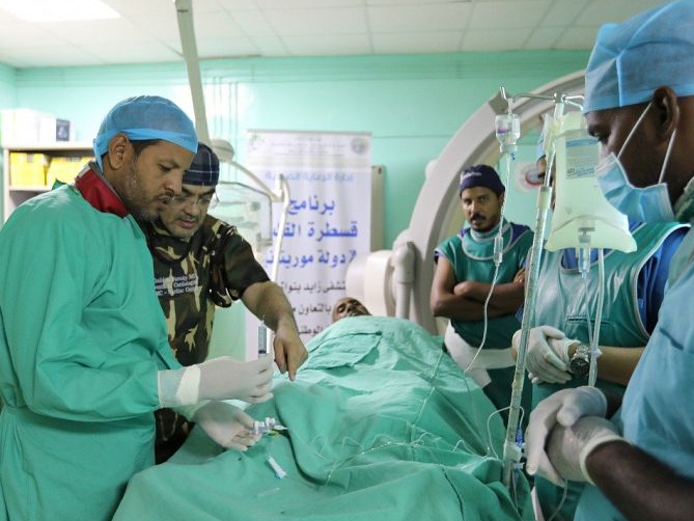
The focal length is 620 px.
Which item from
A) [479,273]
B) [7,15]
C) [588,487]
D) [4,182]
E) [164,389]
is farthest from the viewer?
[4,182]

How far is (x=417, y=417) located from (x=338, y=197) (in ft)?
9.90

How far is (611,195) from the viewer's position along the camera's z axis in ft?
2.95

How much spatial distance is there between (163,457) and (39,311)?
1.98ft

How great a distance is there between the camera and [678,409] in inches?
28.8

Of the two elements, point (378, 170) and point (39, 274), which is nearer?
point (39, 274)

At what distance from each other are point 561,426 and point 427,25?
3615 mm

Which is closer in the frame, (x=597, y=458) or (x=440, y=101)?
(x=597, y=458)

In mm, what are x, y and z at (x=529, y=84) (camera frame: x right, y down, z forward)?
(1354, -1311, 4644)

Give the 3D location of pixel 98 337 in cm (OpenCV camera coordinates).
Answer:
(-49, 15, 118)

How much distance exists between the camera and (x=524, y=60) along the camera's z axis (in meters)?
4.67

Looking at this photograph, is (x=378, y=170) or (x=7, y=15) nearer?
(x=7, y=15)

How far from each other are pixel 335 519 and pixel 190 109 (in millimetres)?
4313

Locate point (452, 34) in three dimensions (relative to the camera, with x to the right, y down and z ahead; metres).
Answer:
(0.73, -1.56, 4.27)

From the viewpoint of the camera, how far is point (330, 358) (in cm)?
235

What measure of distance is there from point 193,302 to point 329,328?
1.37 metres

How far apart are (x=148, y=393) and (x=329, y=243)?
339 cm

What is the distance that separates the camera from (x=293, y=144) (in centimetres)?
443

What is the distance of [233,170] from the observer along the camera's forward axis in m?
4.89

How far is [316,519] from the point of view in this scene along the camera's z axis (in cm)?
102

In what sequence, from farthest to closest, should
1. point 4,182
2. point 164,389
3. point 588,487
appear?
point 4,182 > point 164,389 > point 588,487

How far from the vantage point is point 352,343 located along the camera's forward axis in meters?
2.56

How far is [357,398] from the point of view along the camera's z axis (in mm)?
1810
